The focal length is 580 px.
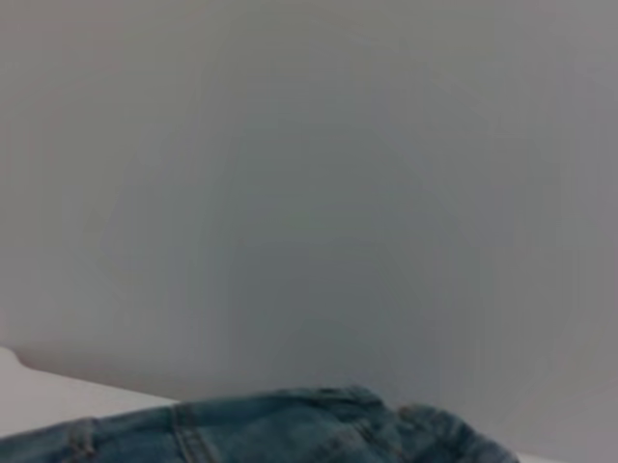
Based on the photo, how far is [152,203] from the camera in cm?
43.0

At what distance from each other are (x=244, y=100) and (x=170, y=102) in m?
0.057

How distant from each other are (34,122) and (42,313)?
0.161 m

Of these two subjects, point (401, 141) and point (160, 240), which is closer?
point (401, 141)

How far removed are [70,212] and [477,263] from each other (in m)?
0.310

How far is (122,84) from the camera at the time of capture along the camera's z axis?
1.356 feet

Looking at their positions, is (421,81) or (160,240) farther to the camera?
(160,240)

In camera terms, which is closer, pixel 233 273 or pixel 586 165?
pixel 586 165

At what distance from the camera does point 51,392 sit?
18.08 inches

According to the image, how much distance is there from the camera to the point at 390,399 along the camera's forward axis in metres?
0.394

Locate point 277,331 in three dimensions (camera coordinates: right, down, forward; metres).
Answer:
(-0.027, 0.070, 0.415)

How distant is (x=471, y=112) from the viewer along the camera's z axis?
0.335m

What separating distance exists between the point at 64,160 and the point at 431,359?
0.307 m

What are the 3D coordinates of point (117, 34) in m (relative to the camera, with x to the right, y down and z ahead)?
(-0.136, -0.136, 0.404)

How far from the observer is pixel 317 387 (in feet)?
1.354

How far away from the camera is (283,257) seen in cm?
40.0

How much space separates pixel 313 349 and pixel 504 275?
0.140 meters

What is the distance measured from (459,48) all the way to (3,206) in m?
0.379

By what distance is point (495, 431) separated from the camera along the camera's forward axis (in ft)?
1.216

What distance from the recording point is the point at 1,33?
1.440ft

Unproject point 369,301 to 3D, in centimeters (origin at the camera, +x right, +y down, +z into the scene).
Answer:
(3.5, 4.5, 38.4)
